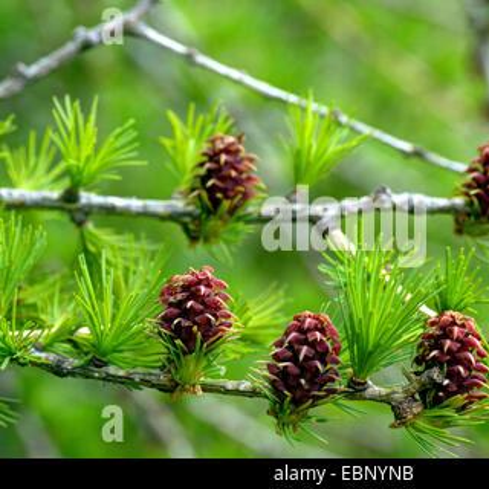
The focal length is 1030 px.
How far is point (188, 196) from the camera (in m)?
0.287
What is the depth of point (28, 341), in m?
0.241
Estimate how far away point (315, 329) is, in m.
0.235
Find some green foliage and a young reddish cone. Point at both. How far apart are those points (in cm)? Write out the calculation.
Green foliage: at (376, 306), depth ≈ 23.6 cm
Young reddish cone: at (453, 359), depth ≈ 23.6 cm
Gap in the image plane ≈ 2.1 cm
Depth gap = 23.6 - 23.6 = 0.0 cm
Straight-line distance = √(gap in the image plane² + depth gap²) = √(2.1² + 0.0²) = 2.1 cm
